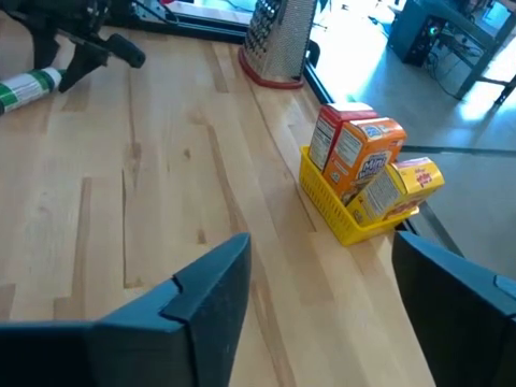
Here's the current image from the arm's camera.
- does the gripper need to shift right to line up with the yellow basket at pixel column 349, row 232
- Yes
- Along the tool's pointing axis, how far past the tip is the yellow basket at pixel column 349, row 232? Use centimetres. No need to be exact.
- Roughly 30 cm.
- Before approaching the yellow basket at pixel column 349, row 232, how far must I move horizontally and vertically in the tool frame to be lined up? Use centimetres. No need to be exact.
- 6 cm right / 15 cm down.
